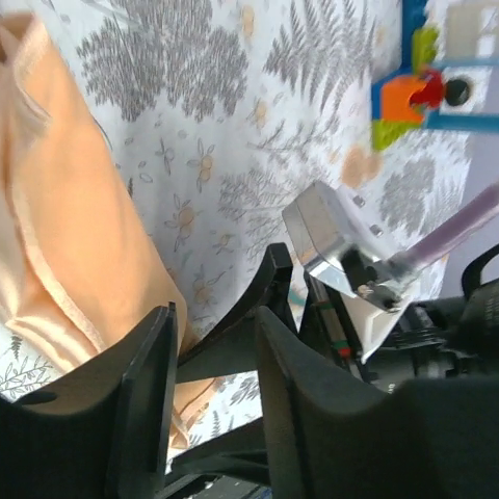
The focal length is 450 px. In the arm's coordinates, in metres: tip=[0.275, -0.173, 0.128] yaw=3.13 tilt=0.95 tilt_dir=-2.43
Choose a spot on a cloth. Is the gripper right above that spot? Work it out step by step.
Cloth: at (225, 82)
Where the gripper would land: (77, 255)
Error right in the picture ~ 0.122 m
Error up in the picture ~ 0.082 m
Picture right, in the arm's axes = (cos(yaw), sin(yaw)) = (cos(3.13), sin(3.13)) = (-1.000, 0.012)
Picture up, in the arm's axes = (-sin(yaw), cos(yaw)) = (-0.012, -1.000)
Move = error right * picture right + error up * picture up = 0.122 * (-1.000, 0.012) + 0.082 * (-0.012, -1.000) = (-0.123, -0.081) m
Target = tip + move = (0.275, -0.173) + (-0.123, -0.081) = (0.152, -0.254) m
Length of the move = sqrt((-0.123)**2 + (-0.081)**2) = 0.147 m
Lined up (within 0.02 m)? 0.147 >= 0.02, so no
